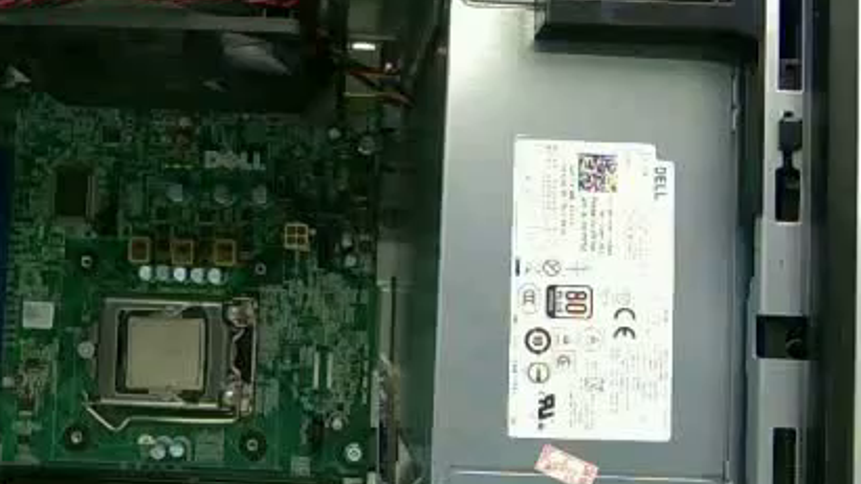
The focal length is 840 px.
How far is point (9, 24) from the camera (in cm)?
21.8
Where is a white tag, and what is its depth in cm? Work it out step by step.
Position in the image: (591, 248)
Endpoints: (589, 438), (596, 142)
Size in pixels = sqrt((596 - 589)**2 + (438 - 142)**2) = 296 px
Real size ~ 7.7 cm
Distance from the camera = focal length * real size / size in pixels = 840 * 7.7 / 296 = 21.9 cm
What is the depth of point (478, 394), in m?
0.214
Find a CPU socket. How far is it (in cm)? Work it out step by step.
Position in the image: (172, 355)
Endpoints: (97, 362), (252, 362)
Size in pixels = 252 - 97 = 155 px
Real size ~ 6.5 cm
Distance from the camera = focal length * real size / size in pixels = 840 * 6.5 / 155 = 35.2 cm
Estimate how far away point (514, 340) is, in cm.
21.5
